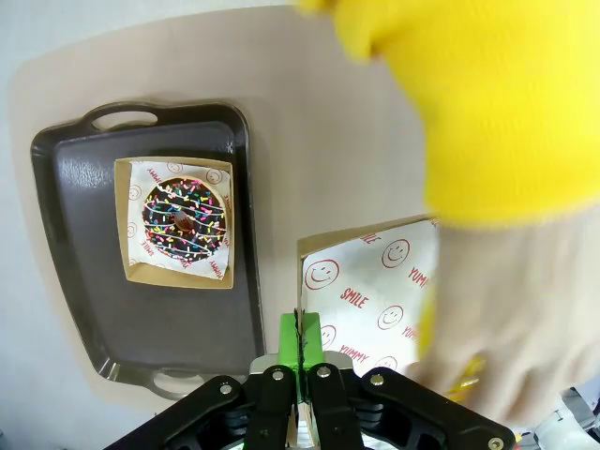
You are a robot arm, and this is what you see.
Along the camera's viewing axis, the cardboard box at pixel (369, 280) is 160 millimetres out.
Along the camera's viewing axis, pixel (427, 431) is 78 millimetres out.
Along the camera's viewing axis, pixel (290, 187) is 372 millimetres out.
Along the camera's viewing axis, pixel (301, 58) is 324 millimetres out.
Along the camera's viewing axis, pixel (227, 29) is 312 millimetres out.
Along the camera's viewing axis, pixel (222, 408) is 87 millimetres out.
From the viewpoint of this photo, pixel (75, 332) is 450 millimetres away.
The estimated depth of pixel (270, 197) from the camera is 376 millimetres.
